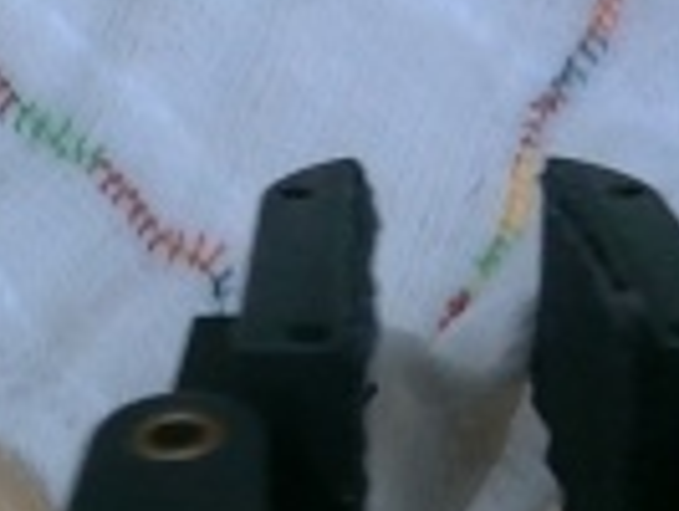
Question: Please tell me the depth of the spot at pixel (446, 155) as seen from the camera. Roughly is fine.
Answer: 16 cm, roughly.

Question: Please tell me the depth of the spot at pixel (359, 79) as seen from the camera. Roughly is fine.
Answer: 16 cm, roughly.

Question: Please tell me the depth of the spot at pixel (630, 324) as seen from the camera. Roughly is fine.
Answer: 8 cm, roughly.

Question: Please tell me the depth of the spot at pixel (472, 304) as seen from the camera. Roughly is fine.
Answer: 14 cm, roughly.

